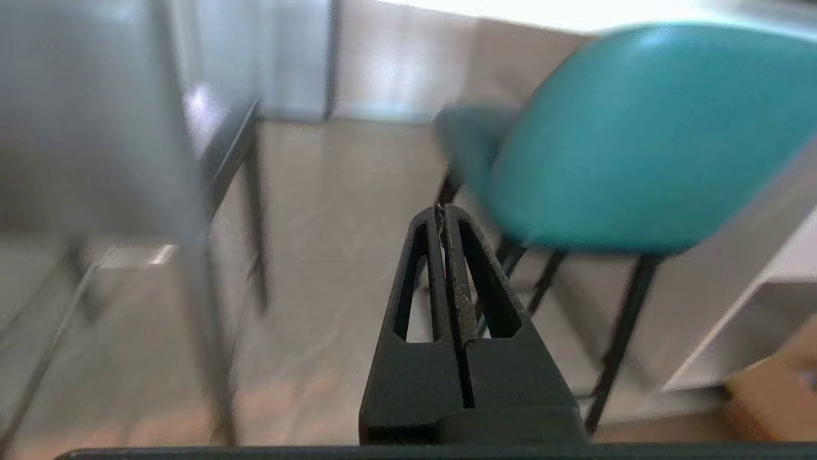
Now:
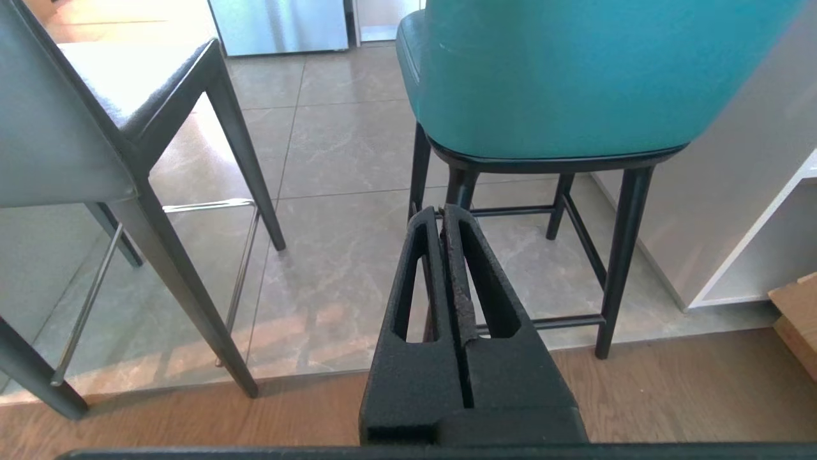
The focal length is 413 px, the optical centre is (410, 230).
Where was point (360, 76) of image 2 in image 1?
[335, 146]
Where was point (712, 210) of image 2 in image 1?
[685, 299]
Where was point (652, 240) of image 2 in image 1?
hidden
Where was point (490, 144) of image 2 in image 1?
[555, 225]
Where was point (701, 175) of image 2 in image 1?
[673, 268]
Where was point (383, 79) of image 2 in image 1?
[359, 153]
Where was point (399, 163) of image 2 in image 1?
[380, 234]
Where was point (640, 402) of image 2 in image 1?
out of view
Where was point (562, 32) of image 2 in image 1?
[647, 143]
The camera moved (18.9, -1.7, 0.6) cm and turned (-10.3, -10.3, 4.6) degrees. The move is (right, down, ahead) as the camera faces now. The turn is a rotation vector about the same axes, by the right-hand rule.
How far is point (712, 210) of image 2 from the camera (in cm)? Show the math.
Same point in image 1: (685, 299)
Lens distortion: small
With the camera's turn undone = (685, 299) rotated by (10.3, 10.3, -4.6) degrees = (807, 200)
Disparity in x = 807 - 712 = 95 px
Pixels from centre = 807 - 410 = 397 px
Depth = (focal length · move right - pixels from centre · move ahead) / disparity = (413 · 18.9 - 397 · 0.6) / 95 = (7805.7 - 238.2) / 95 = 7567.5 / 95 = 79.7 cm
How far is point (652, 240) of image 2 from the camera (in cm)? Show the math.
Same point in image 1: hidden, so can't triangulate
Estimated depth ≈ 99.0 cm
